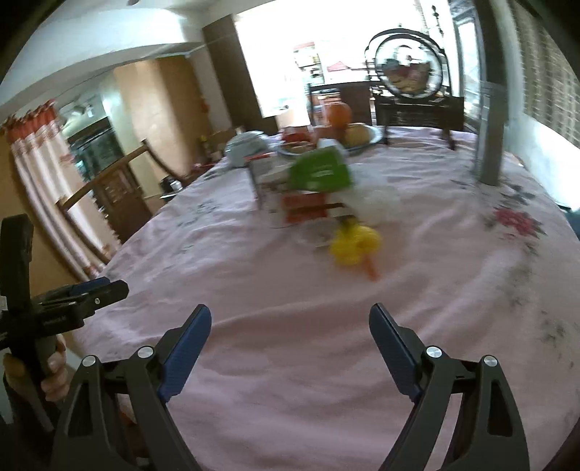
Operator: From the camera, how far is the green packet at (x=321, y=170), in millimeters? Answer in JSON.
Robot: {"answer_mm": 284}
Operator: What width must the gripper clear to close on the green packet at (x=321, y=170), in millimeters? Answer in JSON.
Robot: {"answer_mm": 85}
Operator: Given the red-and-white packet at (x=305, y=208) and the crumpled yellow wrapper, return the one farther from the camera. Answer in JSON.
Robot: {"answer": "red-and-white packet"}
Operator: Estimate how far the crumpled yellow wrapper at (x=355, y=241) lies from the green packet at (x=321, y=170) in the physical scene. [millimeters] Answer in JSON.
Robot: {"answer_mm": 111}
